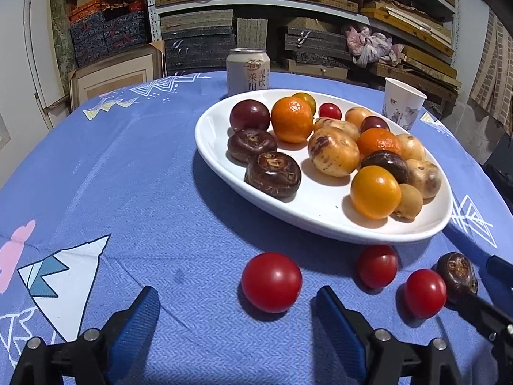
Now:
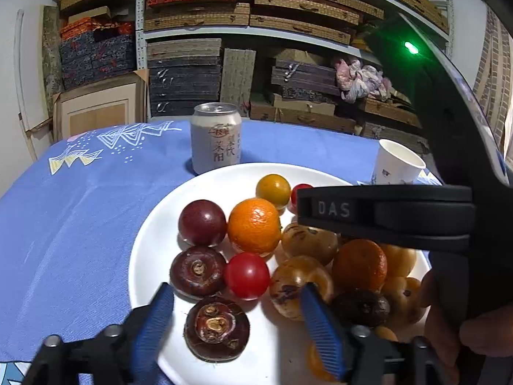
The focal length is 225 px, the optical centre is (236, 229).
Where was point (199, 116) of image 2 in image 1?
[234, 55]
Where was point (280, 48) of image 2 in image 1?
[291, 17]
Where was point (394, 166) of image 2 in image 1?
[400, 96]
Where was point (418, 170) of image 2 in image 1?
[421, 99]
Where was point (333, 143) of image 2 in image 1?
[347, 89]
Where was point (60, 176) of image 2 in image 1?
[99, 119]
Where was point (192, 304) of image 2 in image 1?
[247, 168]
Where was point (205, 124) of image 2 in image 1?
[240, 60]
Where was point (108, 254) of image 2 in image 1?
[163, 152]
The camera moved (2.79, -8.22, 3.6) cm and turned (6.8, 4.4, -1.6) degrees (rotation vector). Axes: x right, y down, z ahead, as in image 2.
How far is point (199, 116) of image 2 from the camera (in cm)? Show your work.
In image 1: (234, 55)
Lens distortion: too large to triangulate
Depth ≈ 23.8 cm
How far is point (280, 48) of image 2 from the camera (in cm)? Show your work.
In image 1: (291, 17)
Lens distortion: too large to triangulate
Depth ≈ 89.8 cm
